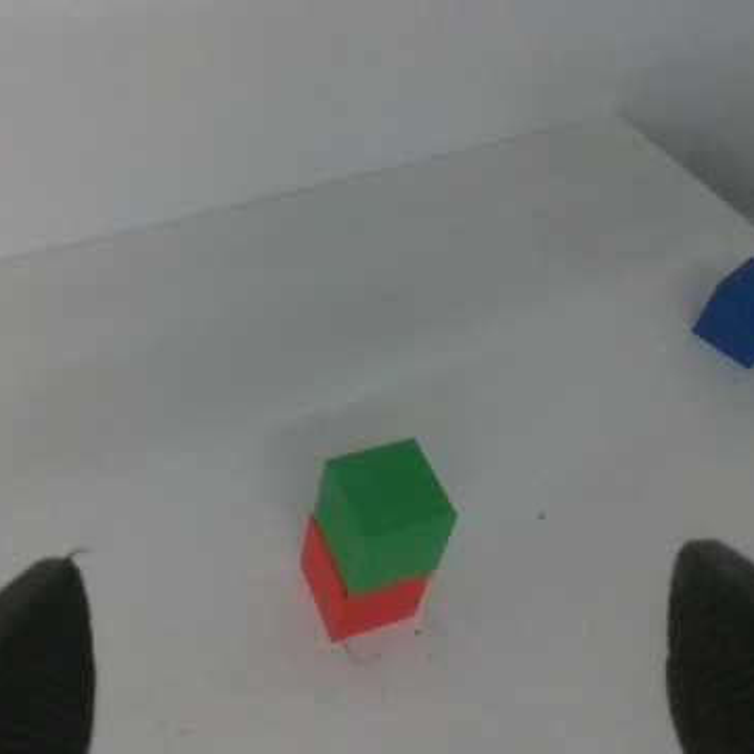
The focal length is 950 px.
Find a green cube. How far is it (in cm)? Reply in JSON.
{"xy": [382, 505], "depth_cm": 45.4}
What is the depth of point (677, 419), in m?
0.670
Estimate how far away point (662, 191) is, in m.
0.867
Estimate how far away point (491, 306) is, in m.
0.728
